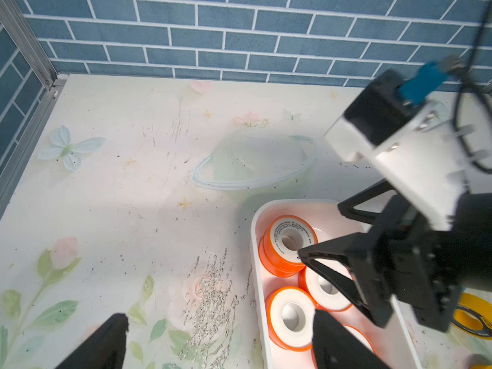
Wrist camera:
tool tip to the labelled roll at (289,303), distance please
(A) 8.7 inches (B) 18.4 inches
A
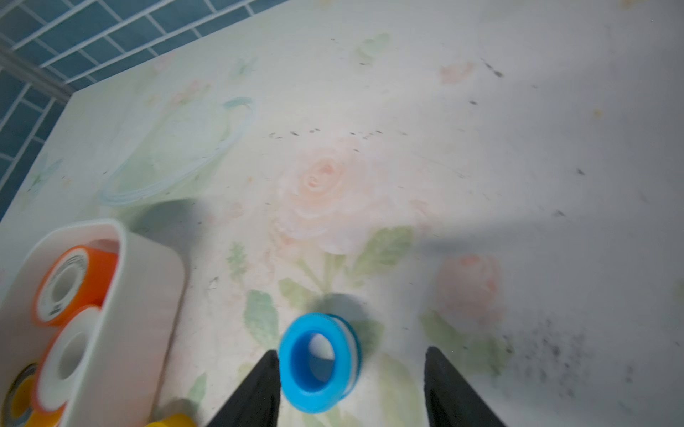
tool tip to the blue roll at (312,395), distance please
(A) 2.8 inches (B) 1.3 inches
A
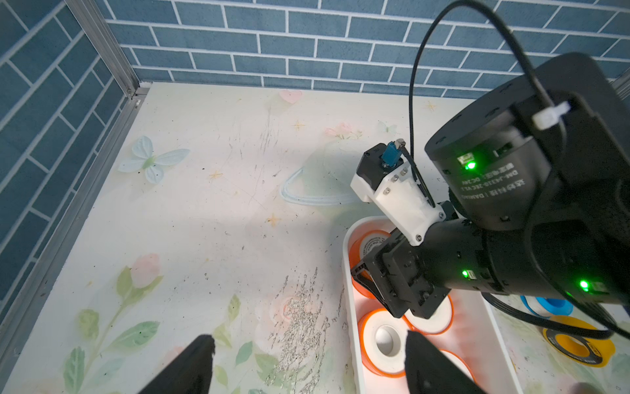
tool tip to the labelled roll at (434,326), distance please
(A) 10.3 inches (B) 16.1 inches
A
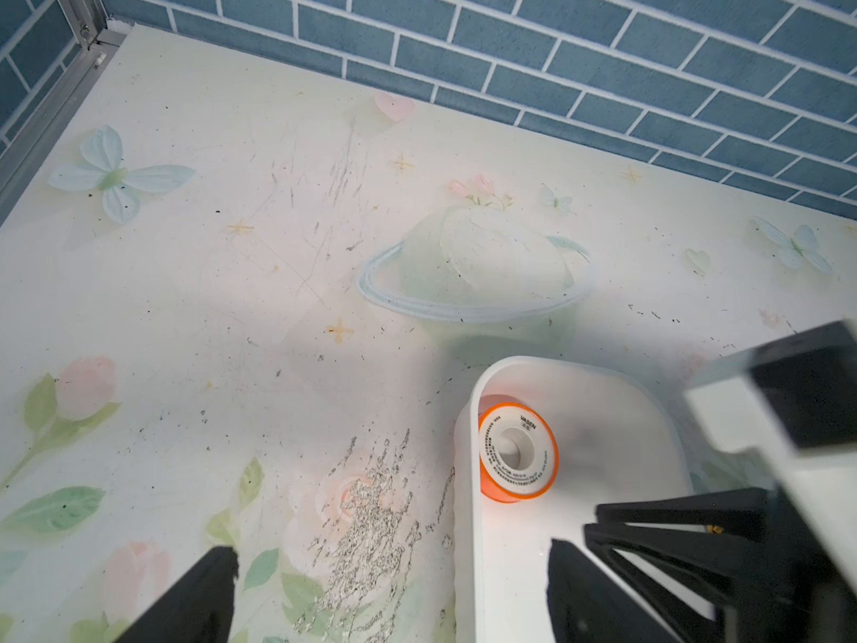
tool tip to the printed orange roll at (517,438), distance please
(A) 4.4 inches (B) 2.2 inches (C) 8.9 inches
C
